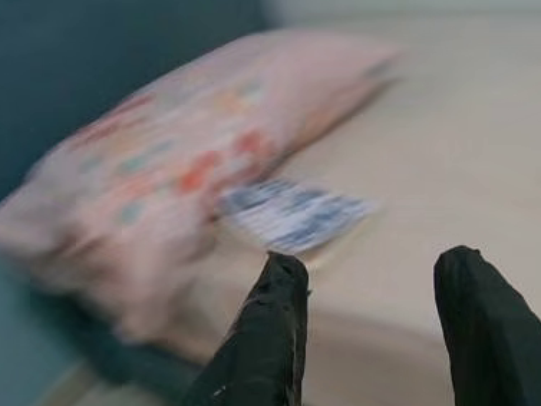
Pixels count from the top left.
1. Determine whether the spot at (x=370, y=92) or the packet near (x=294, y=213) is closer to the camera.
The packet near (x=294, y=213).
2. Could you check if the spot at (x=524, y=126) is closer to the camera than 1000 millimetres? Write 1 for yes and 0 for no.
1
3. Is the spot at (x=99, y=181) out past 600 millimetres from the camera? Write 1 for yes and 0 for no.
1
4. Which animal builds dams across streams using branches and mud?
The beaver builds dams from branches and mud.
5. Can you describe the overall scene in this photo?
A blurry view shows a pale pink patterned pillow resting on a cream surface that looks like a bed or sofa, with a small blue and white item beside it. Two dark gripper fingers reach in from the bottom, and a dark teal area fills the left side.
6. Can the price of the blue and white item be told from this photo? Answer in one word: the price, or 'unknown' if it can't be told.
Unknown
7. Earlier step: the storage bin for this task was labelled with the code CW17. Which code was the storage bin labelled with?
The storage bin was labelled CW17.
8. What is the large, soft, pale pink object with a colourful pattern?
A pillow
